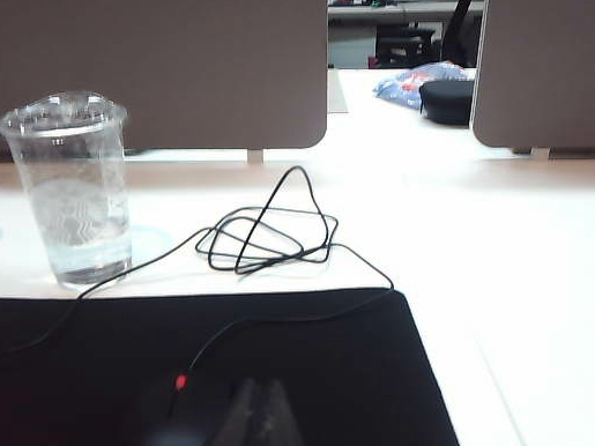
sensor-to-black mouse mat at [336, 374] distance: 0.354 m
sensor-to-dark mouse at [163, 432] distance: 0.278 m
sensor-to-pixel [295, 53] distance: 0.677 m
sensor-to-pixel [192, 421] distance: 0.286 m
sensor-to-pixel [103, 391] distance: 0.344 m
